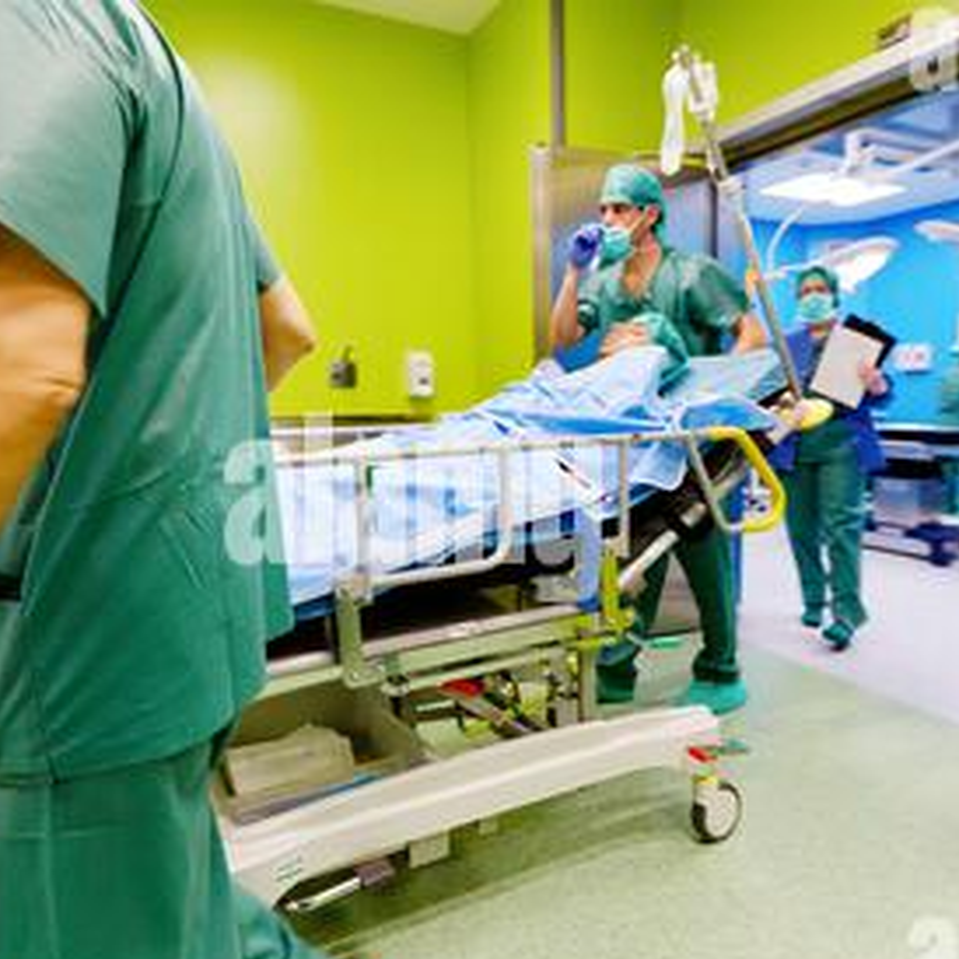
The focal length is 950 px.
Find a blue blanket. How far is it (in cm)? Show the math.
Location: (537, 477)
Edges: (288, 544), (778, 369)
Size in pixels = √((778 - 288)² + (544 - 369)²) = 520 px
Real size ≈ 106.7 cm
Distance = focal length · real size / size in pixels = 950 · 106.7 / 520 = 194.9 cm
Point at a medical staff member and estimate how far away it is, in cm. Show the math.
Location: (680, 327)
Edges: (631, 166), (701, 705)
Size in pixels = √((701 - 631)² + (705 - 166)²) = 544 px
Real size ≈ 165.4 cm
Distance = focal length · real size / size in pixels = 950 · 165.4 / 544 = 288.8 cm
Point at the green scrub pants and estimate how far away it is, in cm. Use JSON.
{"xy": [141, 915], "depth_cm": 99.6}
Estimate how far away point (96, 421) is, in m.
0.95
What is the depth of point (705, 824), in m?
2.12
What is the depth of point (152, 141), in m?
0.94
